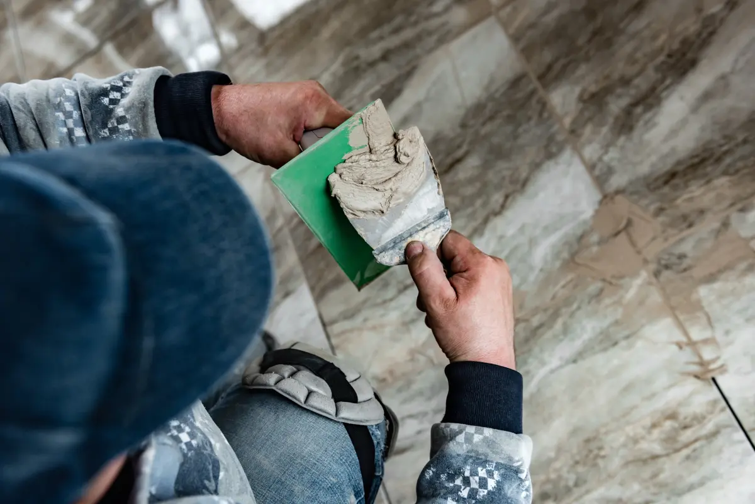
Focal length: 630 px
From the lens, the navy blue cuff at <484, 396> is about 63 centimeters away.
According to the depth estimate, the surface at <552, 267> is 91 centimeters from the camera.
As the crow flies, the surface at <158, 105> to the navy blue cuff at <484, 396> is 47 centimeters.
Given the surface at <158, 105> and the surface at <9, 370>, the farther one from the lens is the surface at <158, 105>.
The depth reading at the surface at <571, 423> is 87 centimeters.
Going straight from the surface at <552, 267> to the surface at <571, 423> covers 22 centimeters.
